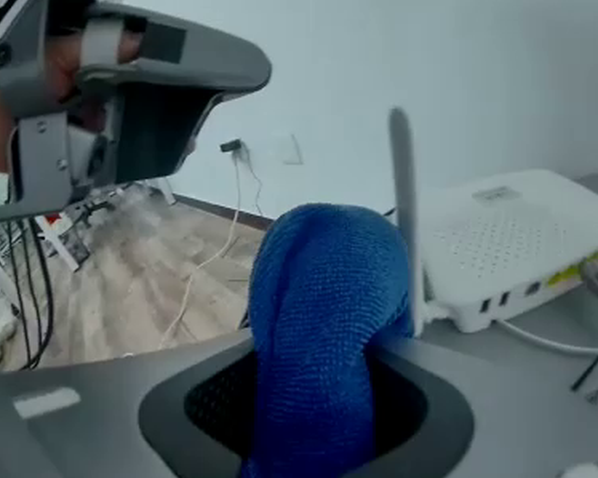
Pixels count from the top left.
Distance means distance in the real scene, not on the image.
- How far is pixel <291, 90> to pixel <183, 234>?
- ~1085 mm
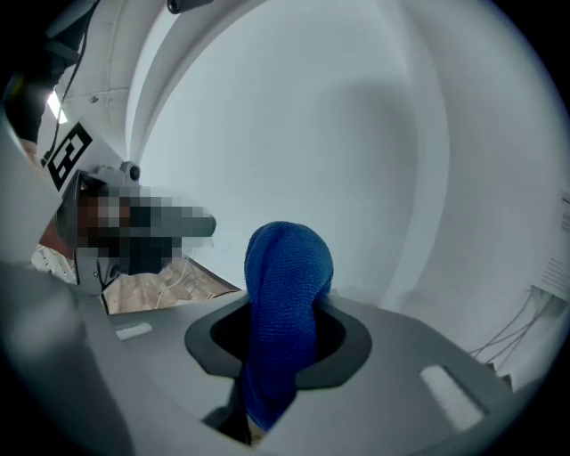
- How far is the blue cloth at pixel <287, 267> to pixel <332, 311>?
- ~38 mm
